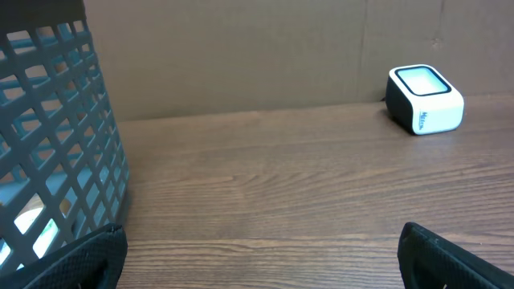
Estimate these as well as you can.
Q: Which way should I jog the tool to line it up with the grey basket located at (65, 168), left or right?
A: left
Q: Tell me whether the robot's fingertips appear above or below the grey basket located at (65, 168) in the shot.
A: below
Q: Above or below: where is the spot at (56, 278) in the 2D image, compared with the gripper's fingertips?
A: below
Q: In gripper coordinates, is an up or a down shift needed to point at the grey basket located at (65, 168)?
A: down
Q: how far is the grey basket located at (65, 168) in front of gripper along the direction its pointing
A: approx. 11.0 centimeters
